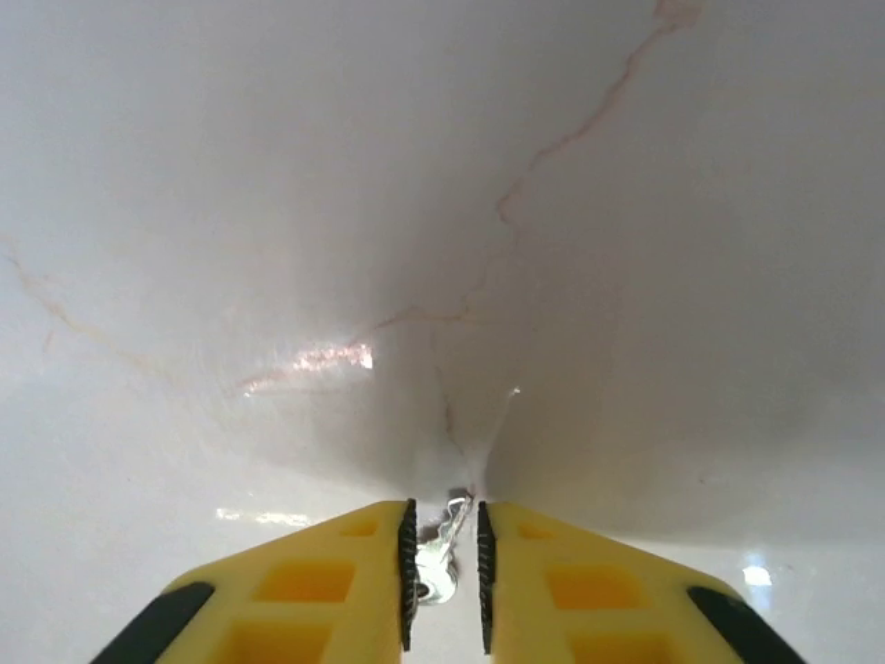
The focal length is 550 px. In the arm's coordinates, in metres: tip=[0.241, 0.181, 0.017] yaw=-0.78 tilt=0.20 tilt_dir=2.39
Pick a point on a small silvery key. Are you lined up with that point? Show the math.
Small silvery key: at (440, 565)
Where the gripper would land: (453, 502)
Error right in the picture ≈ -0.002 m
Error up in the picture ≈ -0.016 m
Picture right, in the arm's axes = (cos(yaw), sin(yaw)) = (cos(-0.78), sin(-0.78)) = (0.711, -0.703)
Picture up, in the arm's axes = (-sin(yaw), cos(yaw)) = (0.703, 0.711)
Move = error right × picture right + error up × picture up = -0.002 × (0.711, -0.703) + (-0.016) × (0.703, 0.711) = (-0.013, -0.010) m
Target = tip + move = (0.241, 0.181) + (-0.013, -0.010) = (0.228, 0.171) m
Distance to move = √((-0.013)² + (-0.010)²) = 0.016 m
Lined up (within 0.02 m)? 0.016 < 0.02, so yes
